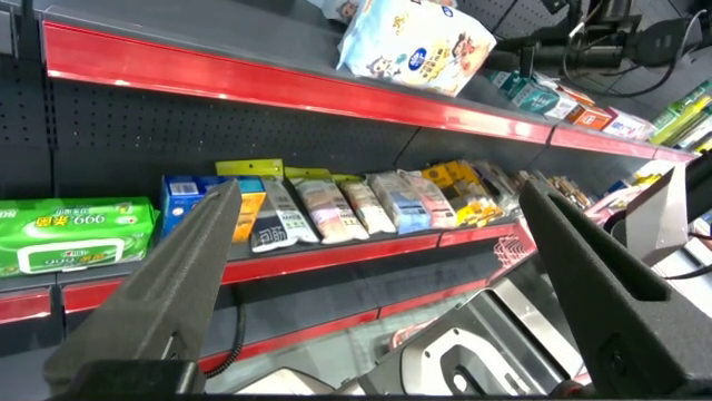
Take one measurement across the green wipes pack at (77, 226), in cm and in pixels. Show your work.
Real size ≈ 11.1 cm
Endpoints: (76, 198), (79, 269)
Size in the image = √((79 - 76)² + (269 - 198)²) = 71 px
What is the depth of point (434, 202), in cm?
107.6
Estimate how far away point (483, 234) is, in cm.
126.1
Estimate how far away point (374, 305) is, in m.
1.334
